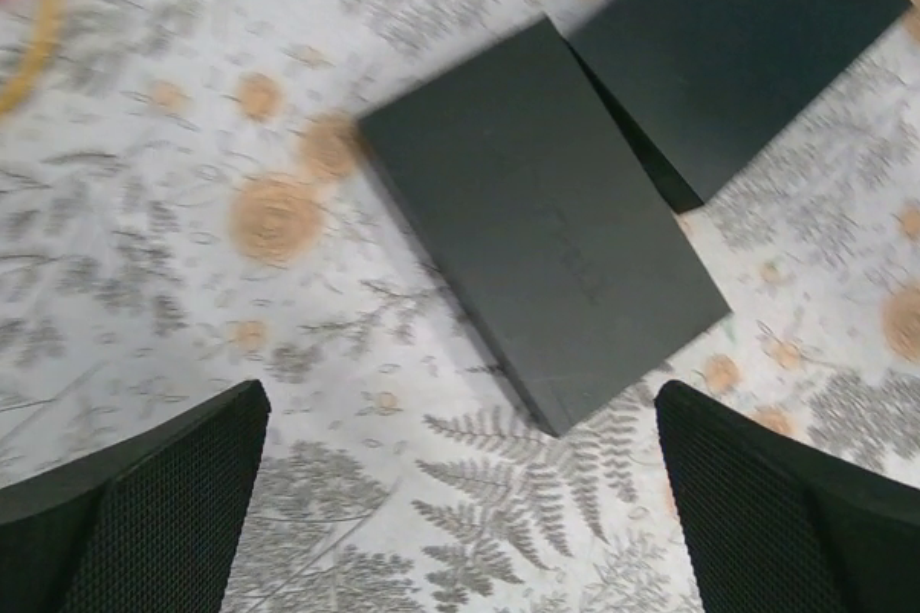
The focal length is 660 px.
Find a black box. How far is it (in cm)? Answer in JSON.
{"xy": [540, 217], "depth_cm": 28.3}
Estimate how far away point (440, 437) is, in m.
0.29
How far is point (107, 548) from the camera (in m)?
0.08
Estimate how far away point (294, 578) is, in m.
0.28
